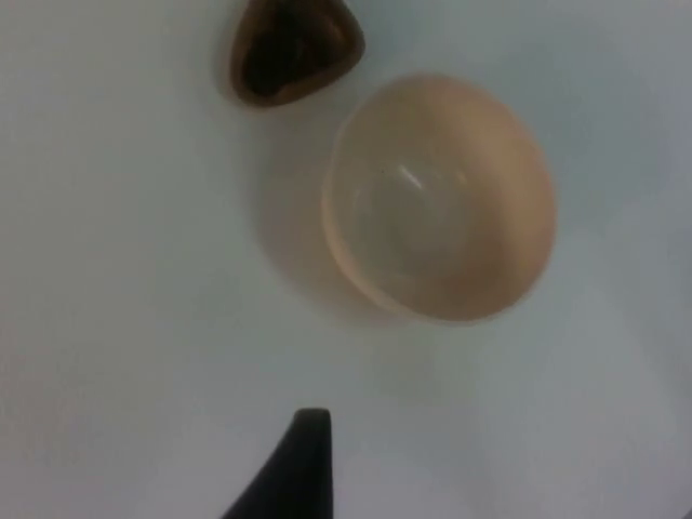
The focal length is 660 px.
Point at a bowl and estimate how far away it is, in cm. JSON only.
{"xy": [438, 200], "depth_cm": 43.6}
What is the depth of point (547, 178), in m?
0.394
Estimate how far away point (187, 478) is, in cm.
35.3
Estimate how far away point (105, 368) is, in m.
0.348
